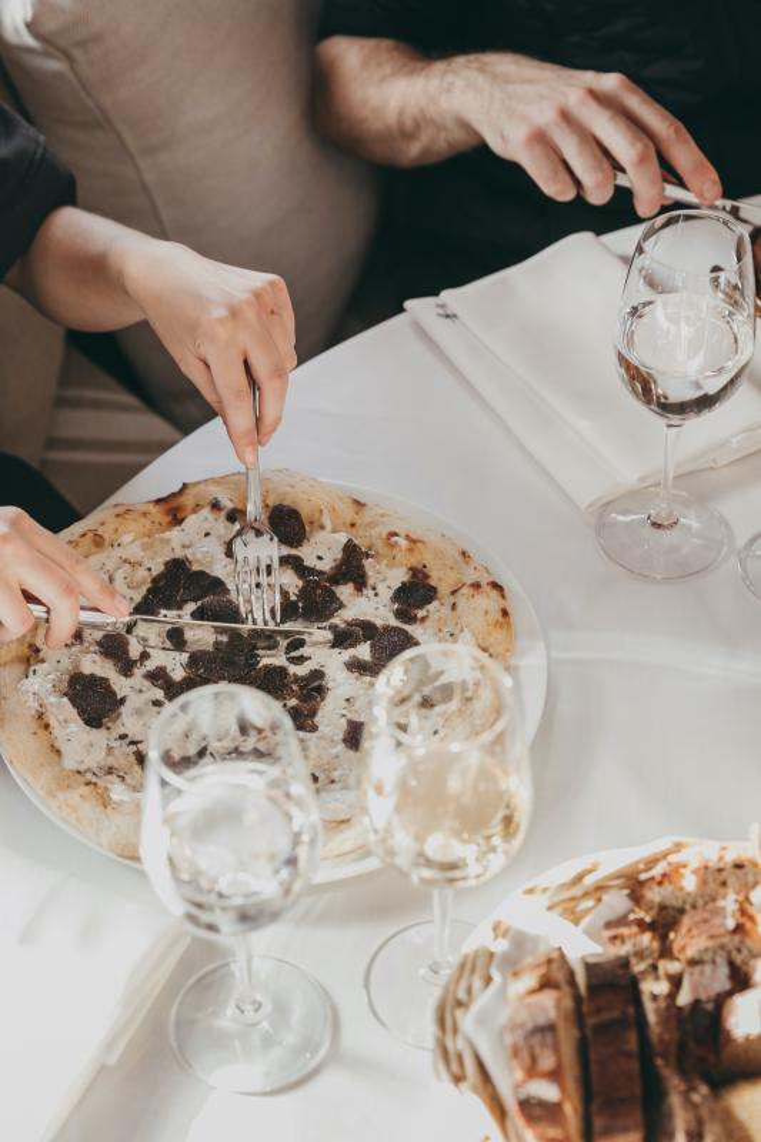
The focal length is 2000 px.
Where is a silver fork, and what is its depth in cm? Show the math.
Pixel: (256, 560)
Opposite edges: (256, 400), (261, 625)
Size in the image = √((261 − 256)² + (625 − 400)²) = 225 px
Physical size ≈ 13.0 cm
Depth = focal length × physical size ÷ size in the image = 2000 × 13.0 ÷ 225 = 115.6 cm
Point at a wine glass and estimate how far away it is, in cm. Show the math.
Pixel: (440, 808)
Opposite edges: (411, 1045), (460, 645)
Size in the image = √((460 − 411)² + (1045 − 645)²) = 403 px
Physical size ≈ 17.7 cm
Depth = focal length × physical size ÷ size in the image = 2000 × 17.7 ÷ 403 = 87.8 cm
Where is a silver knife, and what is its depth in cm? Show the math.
Pixel: (193, 631)
Opposite edges: (33, 614), (330, 643)
Size in the image = √((330 − 33)² + (643 − 614)²) = 298 px
Physical size ≈ 16.7 cm
Depth = focal length × physical size ÷ size in the image = 2000 × 16.7 ÷ 298 = 112.1 cm
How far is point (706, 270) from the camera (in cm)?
114.3
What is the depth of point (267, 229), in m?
1.679
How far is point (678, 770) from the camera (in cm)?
106.5
